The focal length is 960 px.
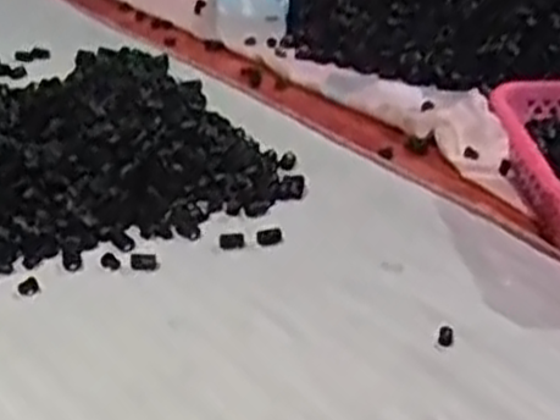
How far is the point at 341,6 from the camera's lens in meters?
1.14

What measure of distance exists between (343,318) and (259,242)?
0.11 meters

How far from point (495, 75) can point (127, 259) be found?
514 mm

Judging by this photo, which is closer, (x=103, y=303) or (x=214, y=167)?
(x=103, y=303)

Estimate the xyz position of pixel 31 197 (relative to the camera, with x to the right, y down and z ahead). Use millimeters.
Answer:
(-191, -10, 730)

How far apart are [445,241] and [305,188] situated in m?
0.13

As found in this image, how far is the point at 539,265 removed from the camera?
75.7 centimetres

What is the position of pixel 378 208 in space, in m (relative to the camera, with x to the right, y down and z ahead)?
(0.084, -0.001, 0.817)

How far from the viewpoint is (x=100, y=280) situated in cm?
69.3

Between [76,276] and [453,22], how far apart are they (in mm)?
587

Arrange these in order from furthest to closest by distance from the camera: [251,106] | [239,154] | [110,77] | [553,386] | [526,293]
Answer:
1. [251,106]
2. [110,77]
3. [239,154]
4. [526,293]
5. [553,386]

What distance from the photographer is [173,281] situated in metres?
0.70

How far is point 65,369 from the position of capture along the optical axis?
0.60 meters

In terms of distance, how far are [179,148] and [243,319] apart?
19.0 cm

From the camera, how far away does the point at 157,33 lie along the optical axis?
3.696 feet

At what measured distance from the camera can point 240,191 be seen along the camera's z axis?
2.581 feet

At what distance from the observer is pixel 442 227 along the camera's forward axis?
80.5cm

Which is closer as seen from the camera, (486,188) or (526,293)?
(526,293)

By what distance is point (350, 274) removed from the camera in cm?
72.8

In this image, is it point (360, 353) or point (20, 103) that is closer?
point (360, 353)

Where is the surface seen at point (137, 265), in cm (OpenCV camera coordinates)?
(-10.6, 4.1, 70.5)

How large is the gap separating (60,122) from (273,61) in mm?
299

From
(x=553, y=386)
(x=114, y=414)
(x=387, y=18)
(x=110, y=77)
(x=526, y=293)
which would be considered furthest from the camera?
(x=387, y=18)
